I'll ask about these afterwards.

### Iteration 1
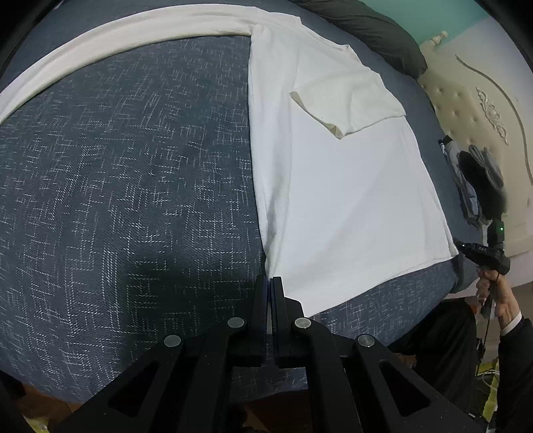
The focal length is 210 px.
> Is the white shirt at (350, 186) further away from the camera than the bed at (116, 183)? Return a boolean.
True

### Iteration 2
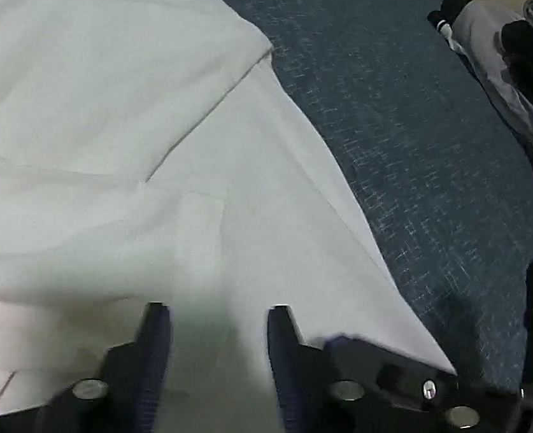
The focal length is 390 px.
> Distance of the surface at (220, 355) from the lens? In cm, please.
16.8 centimeters.
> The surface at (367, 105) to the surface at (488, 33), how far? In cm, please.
32.2 centimeters.
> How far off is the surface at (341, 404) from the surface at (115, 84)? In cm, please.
19.2 centimeters.
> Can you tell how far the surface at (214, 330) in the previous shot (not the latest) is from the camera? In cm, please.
6.7 centimeters.
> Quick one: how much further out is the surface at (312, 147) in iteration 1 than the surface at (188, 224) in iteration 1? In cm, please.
7.4 centimeters.
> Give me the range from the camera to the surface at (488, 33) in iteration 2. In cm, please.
45.7 centimeters.
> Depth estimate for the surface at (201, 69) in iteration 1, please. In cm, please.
17.5 centimeters.
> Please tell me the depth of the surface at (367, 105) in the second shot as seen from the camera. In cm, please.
32.4 centimeters.
